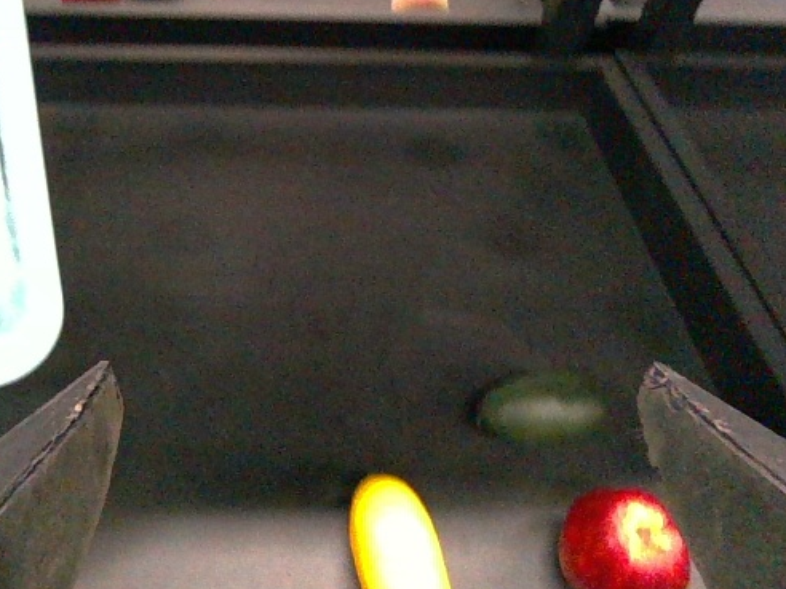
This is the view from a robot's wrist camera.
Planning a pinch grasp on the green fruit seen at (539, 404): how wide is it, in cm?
5.4 cm.

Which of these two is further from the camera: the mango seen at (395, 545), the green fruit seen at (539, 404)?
The green fruit.

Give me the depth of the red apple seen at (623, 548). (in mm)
396 mm.

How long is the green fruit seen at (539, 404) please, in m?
0.096 m.

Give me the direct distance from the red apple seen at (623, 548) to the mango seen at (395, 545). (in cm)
14.3 cm.

